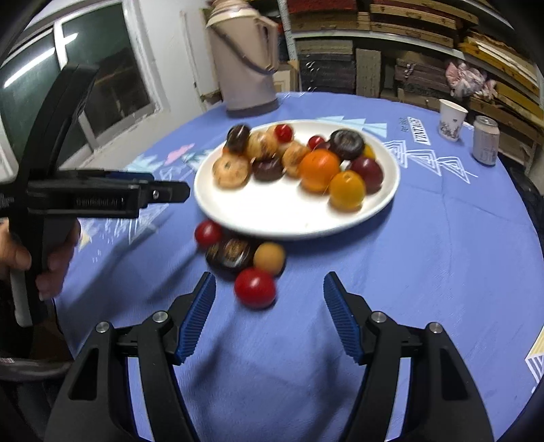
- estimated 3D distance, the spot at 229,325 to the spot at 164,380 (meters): 0.11
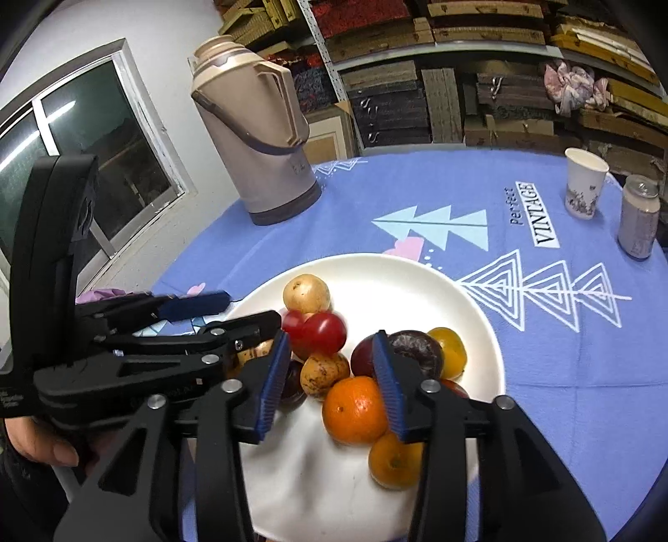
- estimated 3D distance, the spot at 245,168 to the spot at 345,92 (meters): 1.07
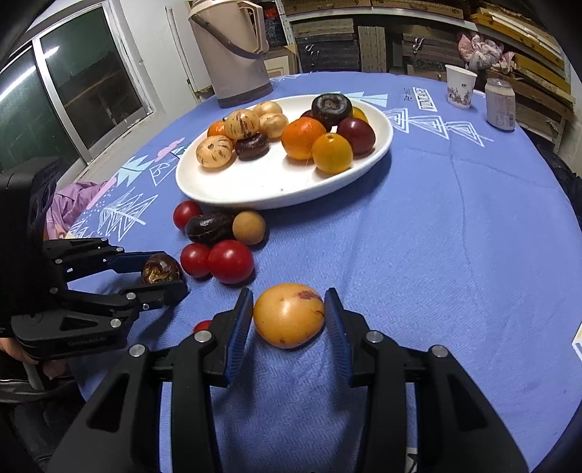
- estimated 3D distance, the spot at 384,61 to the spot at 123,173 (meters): 1.42
